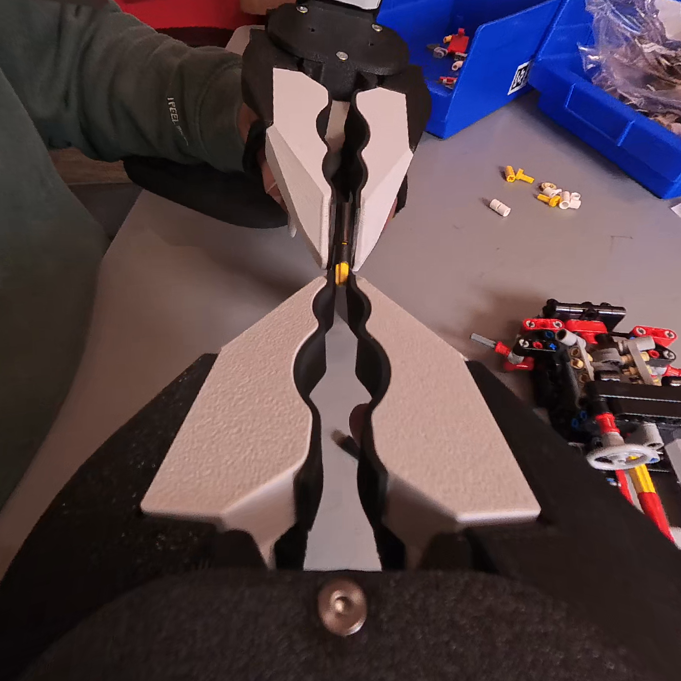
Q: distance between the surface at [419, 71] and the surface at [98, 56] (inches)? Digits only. 9.7
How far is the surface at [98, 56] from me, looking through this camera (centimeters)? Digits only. 29.5
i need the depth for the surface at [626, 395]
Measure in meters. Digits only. 0.185
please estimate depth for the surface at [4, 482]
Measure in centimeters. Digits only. 20.1
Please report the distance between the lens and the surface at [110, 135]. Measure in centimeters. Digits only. 32.2
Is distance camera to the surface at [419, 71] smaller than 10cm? No
